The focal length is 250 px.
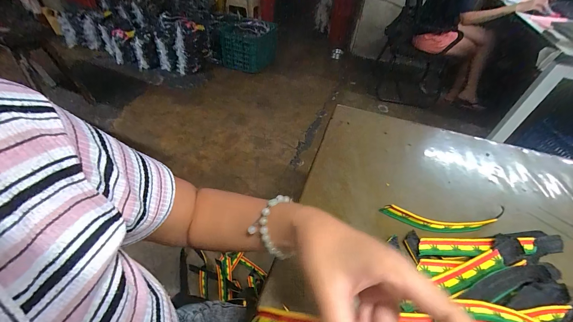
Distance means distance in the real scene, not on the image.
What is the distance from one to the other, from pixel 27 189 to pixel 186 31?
274.7 cm

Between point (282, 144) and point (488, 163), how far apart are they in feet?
4.020

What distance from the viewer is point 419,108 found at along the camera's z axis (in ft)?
7.405

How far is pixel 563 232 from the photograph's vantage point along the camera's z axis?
405mm

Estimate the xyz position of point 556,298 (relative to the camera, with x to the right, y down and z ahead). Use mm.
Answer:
(349, 178, 318)

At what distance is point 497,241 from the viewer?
360 millimetres

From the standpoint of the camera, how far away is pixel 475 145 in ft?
1.776

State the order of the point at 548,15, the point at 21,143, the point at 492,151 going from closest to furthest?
the point at 21,143
the point at 492,151
the point at 548,15

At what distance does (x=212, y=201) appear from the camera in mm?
303

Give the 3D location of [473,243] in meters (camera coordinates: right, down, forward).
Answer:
(0.278, 0.123, 0.365)

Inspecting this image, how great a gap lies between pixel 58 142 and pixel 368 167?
0.450 metres

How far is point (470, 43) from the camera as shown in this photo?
1692 millimetres

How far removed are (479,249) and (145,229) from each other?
437 mm

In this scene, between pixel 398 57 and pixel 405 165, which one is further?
pixel 398 57

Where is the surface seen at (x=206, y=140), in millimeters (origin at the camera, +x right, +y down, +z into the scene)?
(-539, -135, 1662)

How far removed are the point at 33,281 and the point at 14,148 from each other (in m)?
0.074

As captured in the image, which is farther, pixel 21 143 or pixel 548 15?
pixel 548 15

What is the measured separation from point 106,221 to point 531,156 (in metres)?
0.734

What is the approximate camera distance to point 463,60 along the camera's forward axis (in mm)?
1838

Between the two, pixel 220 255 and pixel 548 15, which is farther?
pixel 548 15

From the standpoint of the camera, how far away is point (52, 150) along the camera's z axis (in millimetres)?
152

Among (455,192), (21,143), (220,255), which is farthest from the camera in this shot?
(220,255)

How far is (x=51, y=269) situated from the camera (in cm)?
14.0
